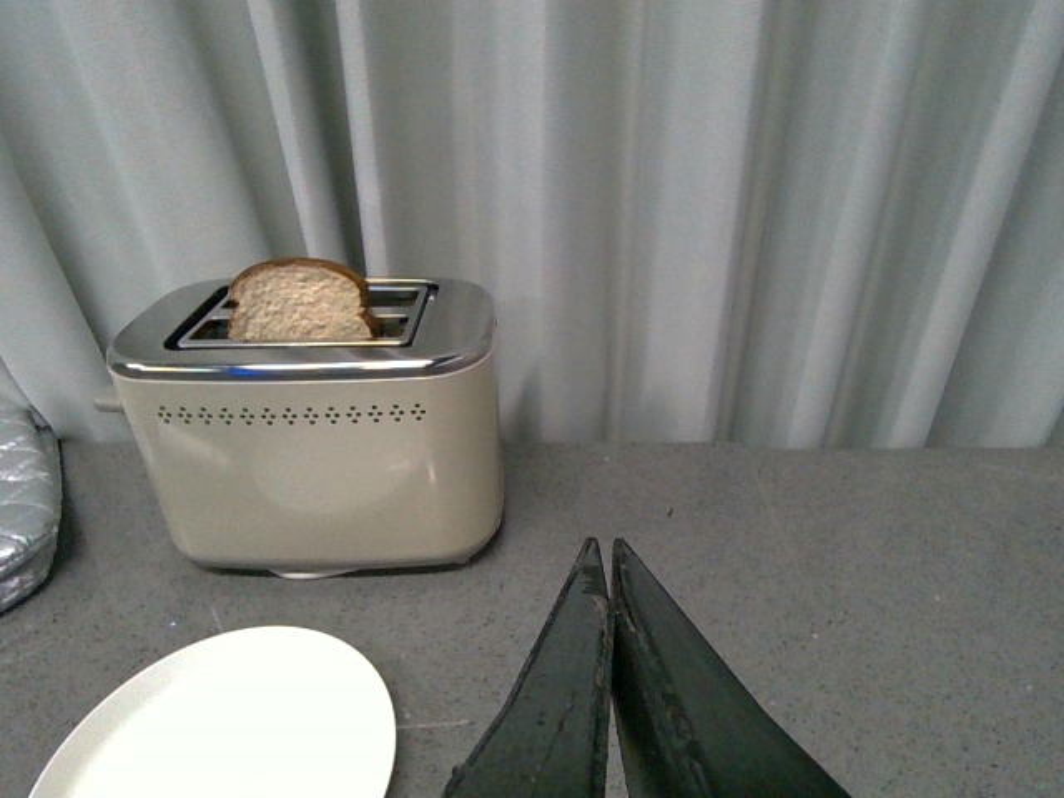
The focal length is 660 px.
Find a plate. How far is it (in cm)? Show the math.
Location: (263, 710)
Edge pixels: (92, 712), (393, 712)
Size in the image = 393 − 92 = 301 px
Actual size ≈ 17.4 cm
Depth = focal length × actual size ÷ size in the image = 660 × 17.4 ÷ 301 = 38.2 cm
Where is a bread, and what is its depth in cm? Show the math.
Location: (293, 298)
Edge pixels: (230, 298), (368, 300)
Size in the image = √((368 − 230)² + (300 − 298)²) = 138 px
Actual size ≈ 9.2 cm
Depth = focal length × actual size ÷ size in the image = 660 × 9.2 ÷ 138 = 44.0 cm
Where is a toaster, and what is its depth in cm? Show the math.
Location: (320, 458)
Edge pixels: (134, 435), (497, 416)
Size in the image = √((497 − 134)² + (435 − 416)²) = 363 px
Actual size ≈ 23.9 cm
Depth = focal length × actual size ÷ size in the image = 660 × 23.9 ÷ 363 = 43.5 cm
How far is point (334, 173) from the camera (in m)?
0.568
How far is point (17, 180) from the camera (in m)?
0.548
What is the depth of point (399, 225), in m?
0.583
